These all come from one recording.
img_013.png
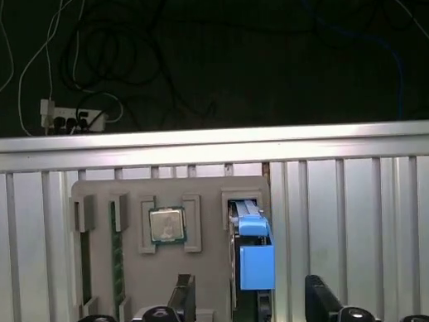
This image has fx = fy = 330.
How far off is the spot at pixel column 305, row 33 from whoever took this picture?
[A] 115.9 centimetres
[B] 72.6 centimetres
A
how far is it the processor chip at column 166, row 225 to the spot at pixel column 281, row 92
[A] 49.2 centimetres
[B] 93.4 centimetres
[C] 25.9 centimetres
B
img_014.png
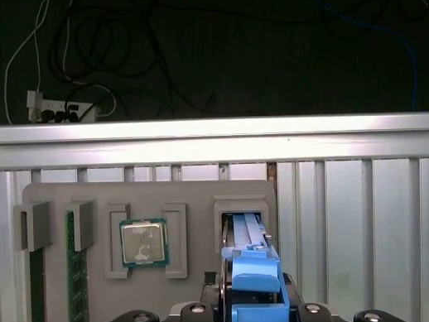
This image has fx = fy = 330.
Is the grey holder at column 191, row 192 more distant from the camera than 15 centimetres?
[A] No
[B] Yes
B
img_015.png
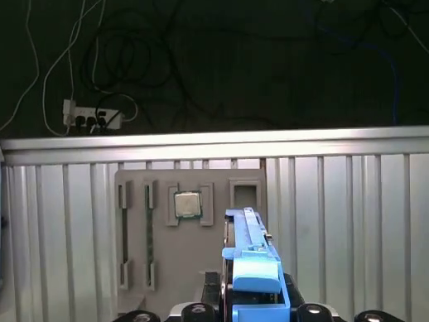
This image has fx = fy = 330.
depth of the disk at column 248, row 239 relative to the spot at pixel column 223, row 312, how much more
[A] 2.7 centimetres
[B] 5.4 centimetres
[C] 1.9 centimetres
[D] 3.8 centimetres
D
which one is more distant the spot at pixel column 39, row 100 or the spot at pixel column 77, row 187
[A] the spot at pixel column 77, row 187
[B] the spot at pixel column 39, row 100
B
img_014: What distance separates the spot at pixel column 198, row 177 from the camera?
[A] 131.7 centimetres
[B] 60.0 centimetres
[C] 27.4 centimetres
C
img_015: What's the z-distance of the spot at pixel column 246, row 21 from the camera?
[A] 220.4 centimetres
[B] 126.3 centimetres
B
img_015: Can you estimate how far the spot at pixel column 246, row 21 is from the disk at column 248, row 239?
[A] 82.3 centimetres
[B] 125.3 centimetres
B
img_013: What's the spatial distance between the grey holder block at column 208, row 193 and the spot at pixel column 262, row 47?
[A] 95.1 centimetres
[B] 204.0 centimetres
A
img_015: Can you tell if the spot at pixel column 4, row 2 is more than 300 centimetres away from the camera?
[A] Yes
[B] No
B
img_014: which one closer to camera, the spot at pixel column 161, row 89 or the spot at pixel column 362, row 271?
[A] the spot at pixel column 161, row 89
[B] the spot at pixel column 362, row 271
B
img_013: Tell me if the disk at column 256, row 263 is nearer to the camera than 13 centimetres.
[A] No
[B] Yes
A
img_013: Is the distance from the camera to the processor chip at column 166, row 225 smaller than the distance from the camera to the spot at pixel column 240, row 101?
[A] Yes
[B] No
A
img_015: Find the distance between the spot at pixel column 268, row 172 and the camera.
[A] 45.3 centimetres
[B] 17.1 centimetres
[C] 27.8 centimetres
A
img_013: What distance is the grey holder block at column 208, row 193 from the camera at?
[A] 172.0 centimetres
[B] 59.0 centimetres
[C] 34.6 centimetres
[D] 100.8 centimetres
C
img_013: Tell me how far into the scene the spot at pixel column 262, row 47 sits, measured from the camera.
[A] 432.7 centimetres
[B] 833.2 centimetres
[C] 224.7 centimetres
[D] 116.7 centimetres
D
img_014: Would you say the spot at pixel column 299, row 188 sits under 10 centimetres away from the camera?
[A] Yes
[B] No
B
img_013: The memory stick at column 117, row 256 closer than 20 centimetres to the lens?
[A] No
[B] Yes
A
